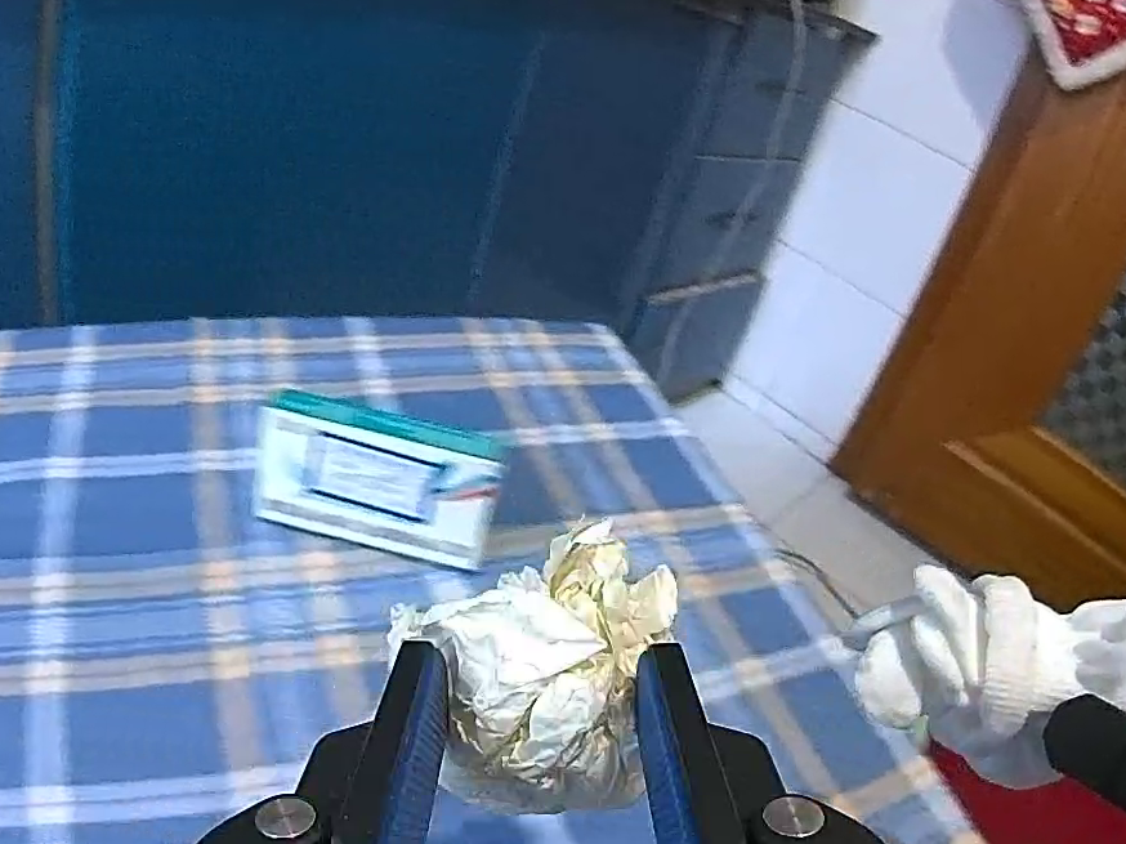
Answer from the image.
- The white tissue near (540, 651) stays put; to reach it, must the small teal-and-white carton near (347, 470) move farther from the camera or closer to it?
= closer
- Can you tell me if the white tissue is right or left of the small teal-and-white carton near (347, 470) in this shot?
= right
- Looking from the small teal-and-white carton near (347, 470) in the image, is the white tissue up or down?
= down
